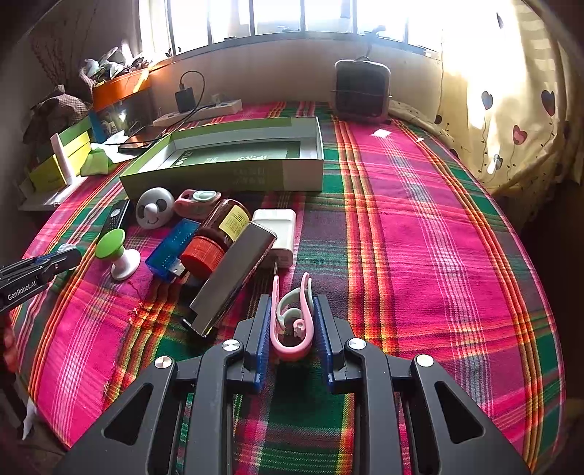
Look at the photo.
nearer the camera, point <387, 85> or the open green box at <226, 175> = The open green box at <226, 175>.
estimated depth of the silver rectangular case at <233, 277> = 127 mm.
point <388, 144> behind point <220, 278> (depth) = 185 mm.
distance between the pink clip at <292, 321> and the open green box at <226, 175> = 155 mm.
measured distance point <341, 192> to the silver rectangular case at <233, 277> = 140 mm.
far object point <365, 250> vs the pink clip at <292, 321> = Point <365, 250>.
viewer distance to point <171, 346> = 116 mm.
range to point <251, 272> = 130 mm.
